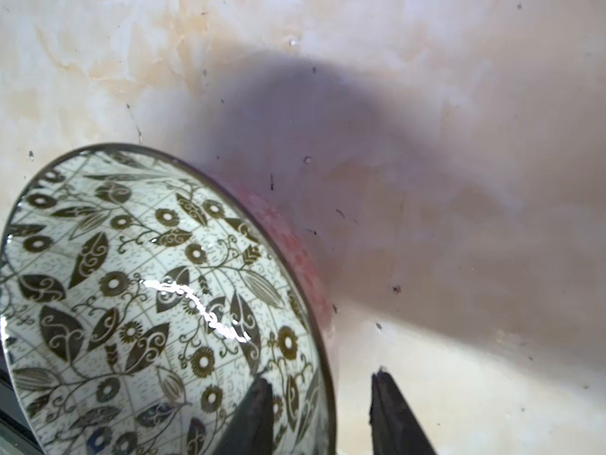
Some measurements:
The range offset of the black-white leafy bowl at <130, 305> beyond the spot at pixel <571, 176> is 48 mm.
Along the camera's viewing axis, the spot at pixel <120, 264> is 144 mm out.
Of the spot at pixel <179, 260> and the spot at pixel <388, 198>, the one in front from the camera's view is the spot at pixel <388, 198>.
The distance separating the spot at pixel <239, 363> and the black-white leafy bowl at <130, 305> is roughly 48 mm.
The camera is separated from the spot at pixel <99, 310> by 144 mm.
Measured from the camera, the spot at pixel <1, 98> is 192 mm away.
